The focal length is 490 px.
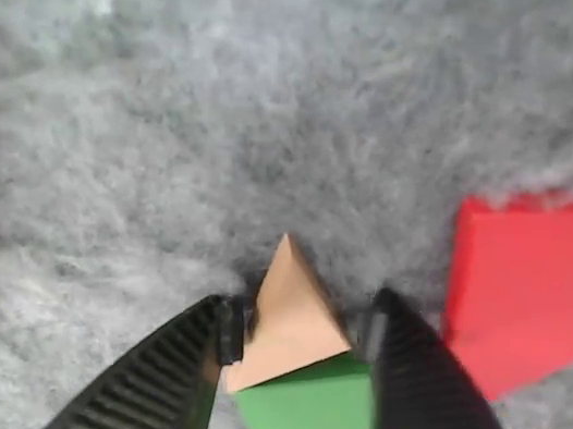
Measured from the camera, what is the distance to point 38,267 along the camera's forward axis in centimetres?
11.1

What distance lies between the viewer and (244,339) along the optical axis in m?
0.116

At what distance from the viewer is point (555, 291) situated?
0.100m

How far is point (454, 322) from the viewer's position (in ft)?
0.354

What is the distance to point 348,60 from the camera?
8.1cm

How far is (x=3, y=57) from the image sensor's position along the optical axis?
0.272 feet

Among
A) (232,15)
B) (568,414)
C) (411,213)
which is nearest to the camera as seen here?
(232,15)

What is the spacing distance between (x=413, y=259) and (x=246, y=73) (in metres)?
0.052

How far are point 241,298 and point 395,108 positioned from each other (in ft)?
0.182

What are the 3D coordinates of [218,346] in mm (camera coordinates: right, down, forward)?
(-15, 29, 108)

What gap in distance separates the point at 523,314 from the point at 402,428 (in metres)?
0.041

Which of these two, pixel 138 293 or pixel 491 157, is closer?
pixel 491 157

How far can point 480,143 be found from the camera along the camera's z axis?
3.49 inches

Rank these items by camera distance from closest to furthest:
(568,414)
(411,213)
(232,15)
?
1. (232,15)
2. (411,213)
3. (568,414)

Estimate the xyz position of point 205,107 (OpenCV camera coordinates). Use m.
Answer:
(-0.014, -0.019, 0.087)

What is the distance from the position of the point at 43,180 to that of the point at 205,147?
0.034 m

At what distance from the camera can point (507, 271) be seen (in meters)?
0.098

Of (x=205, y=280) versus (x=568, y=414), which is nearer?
(x=205, y=280)

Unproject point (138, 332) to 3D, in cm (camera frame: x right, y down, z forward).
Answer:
(-3.7, 3.0, 12.2)

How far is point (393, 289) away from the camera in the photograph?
4.33 inches

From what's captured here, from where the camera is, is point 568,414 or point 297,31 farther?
point 568,414

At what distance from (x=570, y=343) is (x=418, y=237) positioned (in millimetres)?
43

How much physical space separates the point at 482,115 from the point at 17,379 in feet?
0.448
